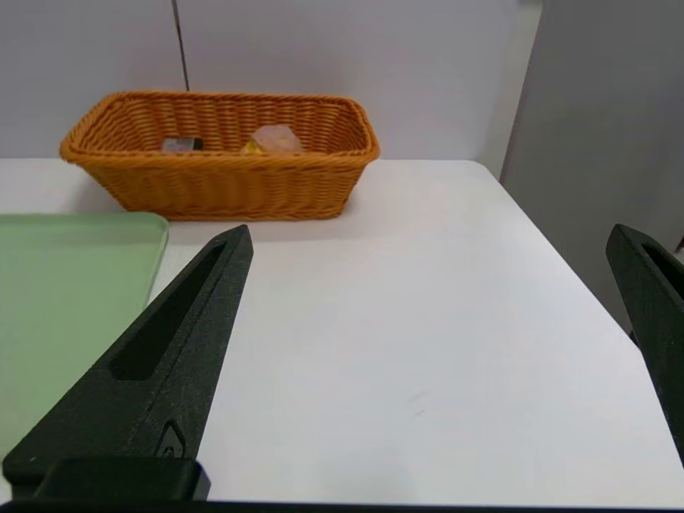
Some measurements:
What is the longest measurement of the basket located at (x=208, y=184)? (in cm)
Around 26.8 centimeters long.

